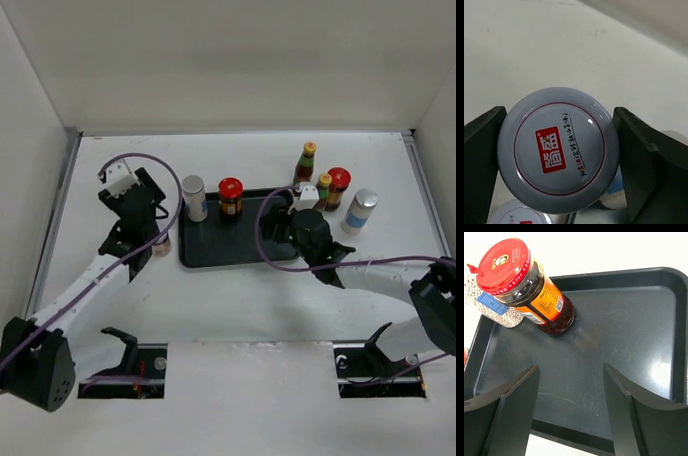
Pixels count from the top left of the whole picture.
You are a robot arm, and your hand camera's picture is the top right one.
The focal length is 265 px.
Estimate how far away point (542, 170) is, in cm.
12.9
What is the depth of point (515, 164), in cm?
12.9
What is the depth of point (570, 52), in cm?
47.1
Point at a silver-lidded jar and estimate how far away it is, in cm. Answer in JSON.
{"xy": [558, 149], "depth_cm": 13.1}
